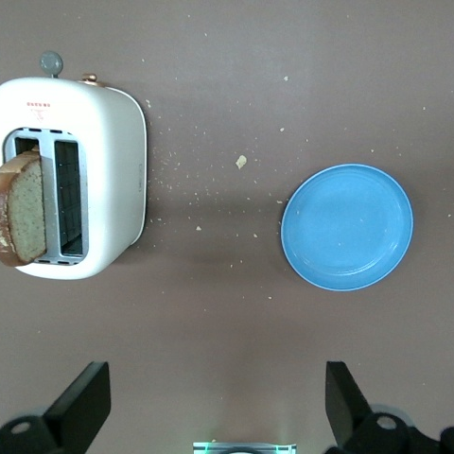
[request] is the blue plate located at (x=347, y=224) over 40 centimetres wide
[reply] no
